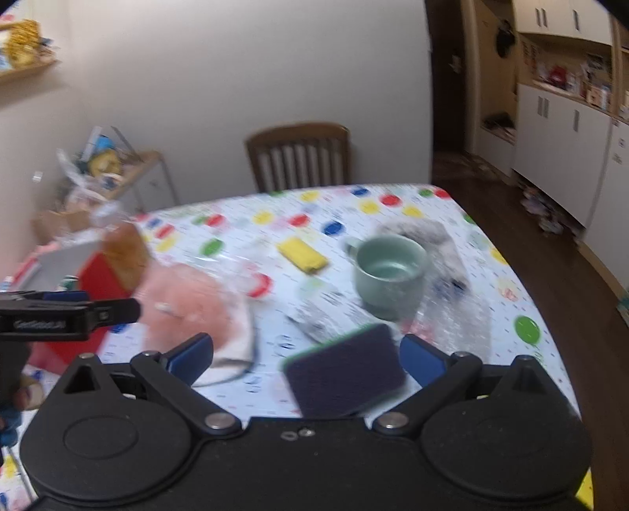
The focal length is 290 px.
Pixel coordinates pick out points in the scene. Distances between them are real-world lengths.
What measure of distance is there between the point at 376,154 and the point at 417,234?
1.004 metres

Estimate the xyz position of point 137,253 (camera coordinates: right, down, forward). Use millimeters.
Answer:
(-221, -19, 333)

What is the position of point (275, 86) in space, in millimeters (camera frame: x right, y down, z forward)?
(-140, -765, 1058)

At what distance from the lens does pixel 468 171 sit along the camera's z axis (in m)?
2.364

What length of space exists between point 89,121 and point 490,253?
167.1cm

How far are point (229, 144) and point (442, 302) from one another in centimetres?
120.8

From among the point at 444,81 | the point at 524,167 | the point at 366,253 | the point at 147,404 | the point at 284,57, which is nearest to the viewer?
the point at 147,404

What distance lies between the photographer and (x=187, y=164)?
125.6 centimetres

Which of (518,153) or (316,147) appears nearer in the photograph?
(316,147)

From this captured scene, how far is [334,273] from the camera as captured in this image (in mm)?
431

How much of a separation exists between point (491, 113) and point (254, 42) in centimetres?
255.4

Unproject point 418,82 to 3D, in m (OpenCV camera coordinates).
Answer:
(0.483, -0.819, 1.037)

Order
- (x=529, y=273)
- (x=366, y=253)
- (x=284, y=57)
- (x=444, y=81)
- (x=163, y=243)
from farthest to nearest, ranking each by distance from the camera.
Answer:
(x=444, y=81) > (x=529, y=273) > (x=284, y=57) > (x=163, y=243) > (x=366, y=253)

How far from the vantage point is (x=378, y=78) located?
1.035m

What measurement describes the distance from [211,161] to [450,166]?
221.8 centimetres

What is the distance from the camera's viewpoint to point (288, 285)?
0.425 metres

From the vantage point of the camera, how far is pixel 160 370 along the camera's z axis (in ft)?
0.248

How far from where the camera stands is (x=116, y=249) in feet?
1.020

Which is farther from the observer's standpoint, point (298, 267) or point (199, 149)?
point (199, 149)

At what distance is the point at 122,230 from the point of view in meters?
0.313

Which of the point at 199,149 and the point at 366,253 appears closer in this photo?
the point at 366,253

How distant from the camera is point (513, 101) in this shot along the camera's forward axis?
195.6 centimetres

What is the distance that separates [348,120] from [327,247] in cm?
92.3
